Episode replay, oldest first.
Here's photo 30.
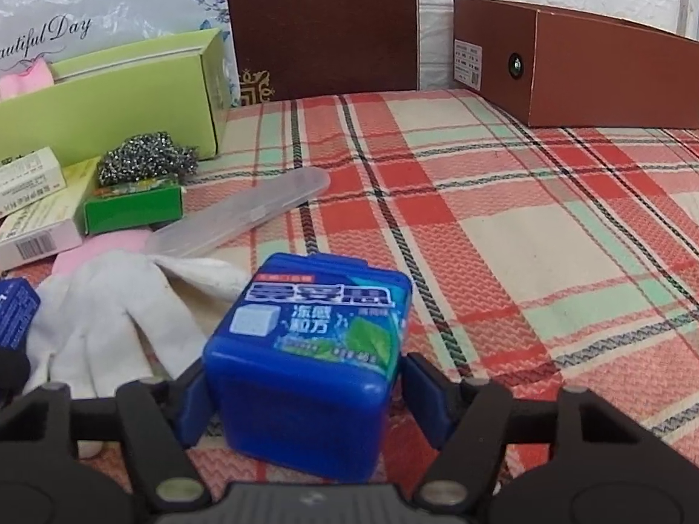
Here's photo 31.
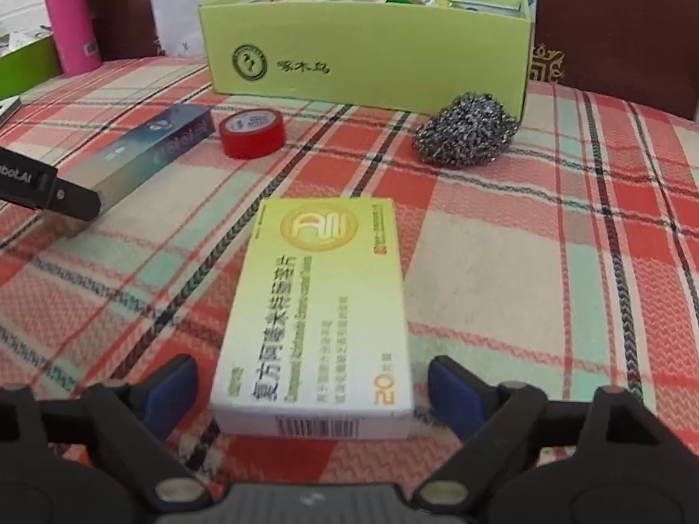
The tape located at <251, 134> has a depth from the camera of 294 mm.
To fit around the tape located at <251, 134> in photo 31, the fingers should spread 45 mm.
